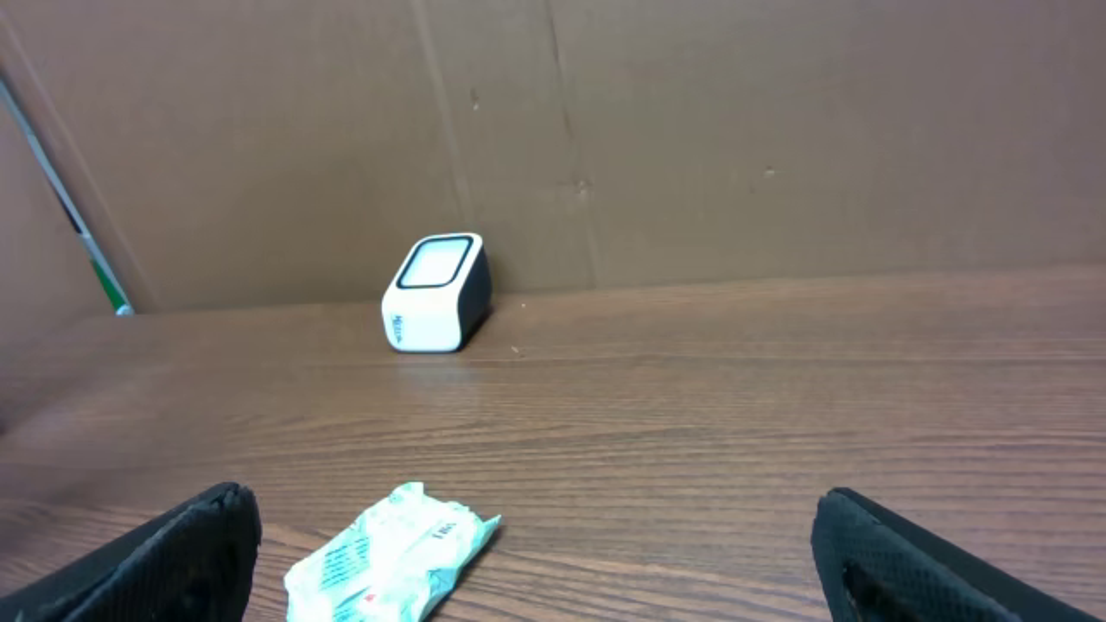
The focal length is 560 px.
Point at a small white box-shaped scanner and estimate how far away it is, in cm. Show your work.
Position in the image: (436, 301)
Endpoints: (386, 292), (489, 292)
Span in pixels = 489 - 386 = 103 px
Real span ≈ 11.0 cm
Depth = focal length · real span / span in pixels = 560 · 11.0 / 103 = 59.8 cm
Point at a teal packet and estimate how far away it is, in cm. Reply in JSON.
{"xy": [382, 572], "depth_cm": 30.0}
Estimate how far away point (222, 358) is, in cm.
67.5
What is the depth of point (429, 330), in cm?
57.4
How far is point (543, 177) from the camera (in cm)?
62.8
